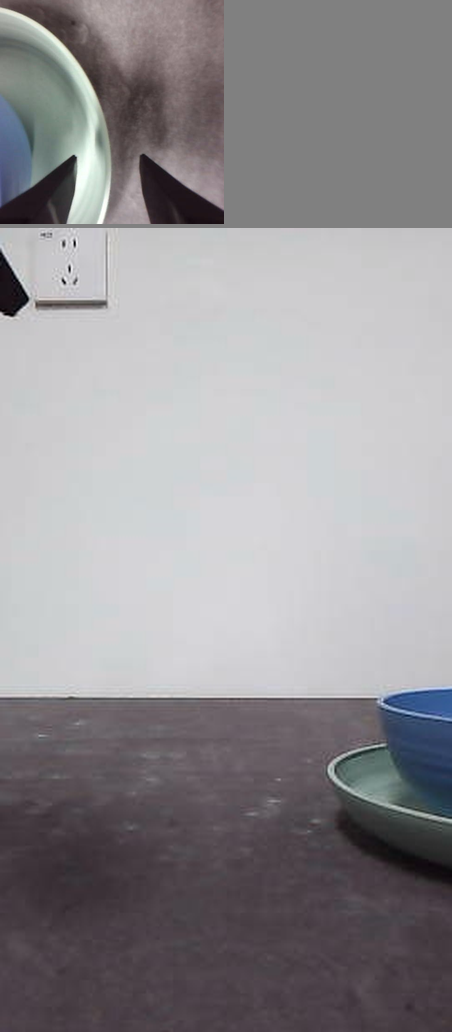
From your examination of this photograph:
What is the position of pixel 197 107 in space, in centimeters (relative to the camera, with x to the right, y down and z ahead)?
(5.3, -0.3, 13.3)

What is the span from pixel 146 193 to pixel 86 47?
0.104 metres

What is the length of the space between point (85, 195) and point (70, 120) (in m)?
0.054

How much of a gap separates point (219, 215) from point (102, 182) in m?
0.077

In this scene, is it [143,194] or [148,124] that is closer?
[143,194]

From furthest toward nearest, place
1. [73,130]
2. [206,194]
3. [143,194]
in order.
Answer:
1. [73,130]
2. [206,194]
3. [143,194]

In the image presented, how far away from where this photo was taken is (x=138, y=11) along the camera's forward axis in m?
0.140

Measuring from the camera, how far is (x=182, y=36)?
0.438 ft

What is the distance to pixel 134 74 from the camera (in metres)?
0.142

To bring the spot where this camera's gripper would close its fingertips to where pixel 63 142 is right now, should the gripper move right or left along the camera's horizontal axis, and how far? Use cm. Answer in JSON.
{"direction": "left", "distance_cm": 3.4}

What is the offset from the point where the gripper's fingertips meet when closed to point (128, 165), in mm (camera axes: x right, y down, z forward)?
(13, 8, 23)

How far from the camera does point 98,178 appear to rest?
0.137m

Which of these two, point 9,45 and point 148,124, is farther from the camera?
point 9,45

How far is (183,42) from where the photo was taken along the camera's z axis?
133mm

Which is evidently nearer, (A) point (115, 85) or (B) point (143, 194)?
(B) point (143, 194)

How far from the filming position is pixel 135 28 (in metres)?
0.141

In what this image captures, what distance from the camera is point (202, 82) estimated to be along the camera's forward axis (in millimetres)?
131

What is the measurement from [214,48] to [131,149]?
8.2cm

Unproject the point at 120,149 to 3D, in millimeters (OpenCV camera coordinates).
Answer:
(6, 27, 148)

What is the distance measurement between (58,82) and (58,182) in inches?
3.47

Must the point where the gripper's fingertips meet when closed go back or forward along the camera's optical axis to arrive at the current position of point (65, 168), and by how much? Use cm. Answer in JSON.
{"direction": "back", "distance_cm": 2.1}

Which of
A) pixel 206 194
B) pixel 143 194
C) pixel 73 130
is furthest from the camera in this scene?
pixel 73 130

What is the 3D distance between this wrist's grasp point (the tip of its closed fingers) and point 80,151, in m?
0.037

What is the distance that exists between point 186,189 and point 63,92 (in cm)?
10.8

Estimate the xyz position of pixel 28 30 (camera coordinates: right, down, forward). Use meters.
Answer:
(-0.057, -0.055, 0.142)

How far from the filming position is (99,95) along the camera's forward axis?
0.492 ft

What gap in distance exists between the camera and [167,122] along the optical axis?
0.138 meters
